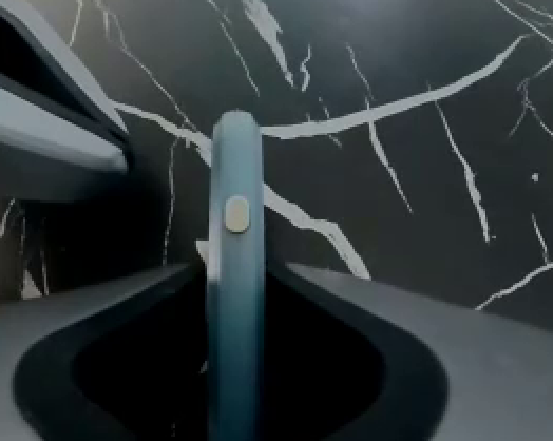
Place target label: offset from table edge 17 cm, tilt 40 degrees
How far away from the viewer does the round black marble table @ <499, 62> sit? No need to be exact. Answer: 148 mm
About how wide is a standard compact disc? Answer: A standard compact disc is about 12 centimetres across.
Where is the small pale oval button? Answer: The small pale oval button is on the slim blue-teal object.
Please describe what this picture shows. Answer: A slim blue-teal object with a small pale oval button stands out between dark gripper jaws, against a black marble-look surface with white veins.
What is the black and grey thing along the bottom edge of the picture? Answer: It looks like the jaws of the gripper.
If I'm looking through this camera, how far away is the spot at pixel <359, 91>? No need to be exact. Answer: 145 mm
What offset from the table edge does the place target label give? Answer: The label gives an offset of 17 cm from the table edge.
